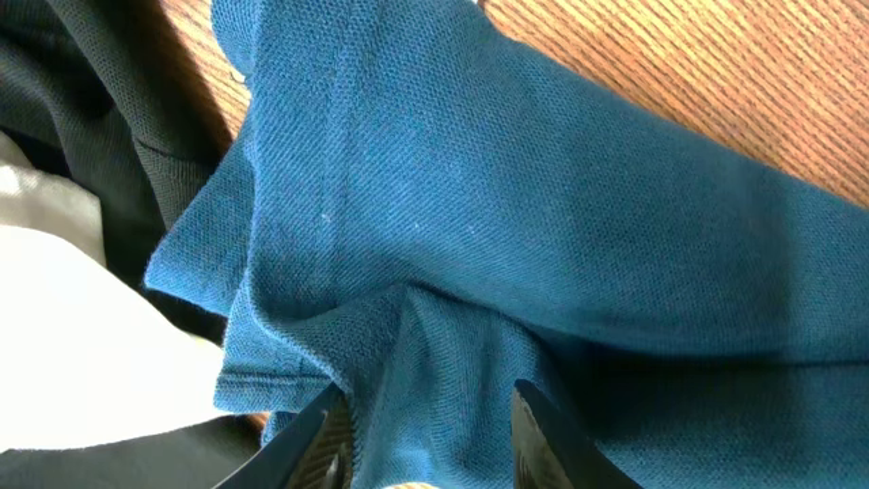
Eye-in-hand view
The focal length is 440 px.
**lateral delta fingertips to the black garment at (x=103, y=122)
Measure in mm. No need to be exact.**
Left: 93 millimetres.

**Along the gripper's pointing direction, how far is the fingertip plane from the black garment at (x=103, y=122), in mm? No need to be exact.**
55 millimetres.

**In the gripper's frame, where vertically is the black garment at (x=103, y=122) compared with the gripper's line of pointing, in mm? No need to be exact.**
Up: 49 millimetres.

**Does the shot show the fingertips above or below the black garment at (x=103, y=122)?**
Below.

